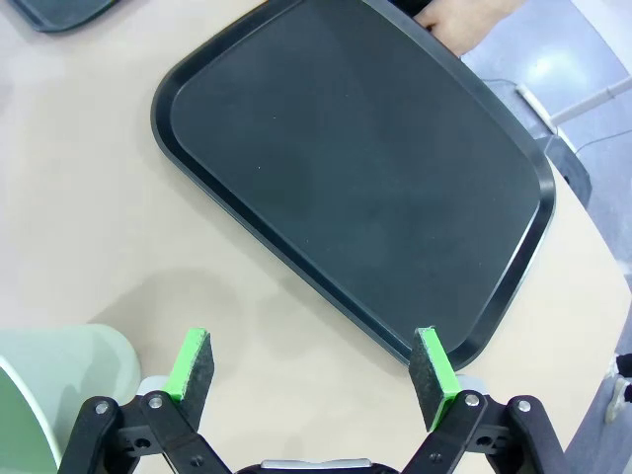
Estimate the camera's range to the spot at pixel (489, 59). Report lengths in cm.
About 138.9 centimeters.
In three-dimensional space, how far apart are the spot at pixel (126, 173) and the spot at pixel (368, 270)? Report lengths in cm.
20.1 centimeters or so.
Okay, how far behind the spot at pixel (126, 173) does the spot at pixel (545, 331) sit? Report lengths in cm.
I'd say 7.0 centimeters.
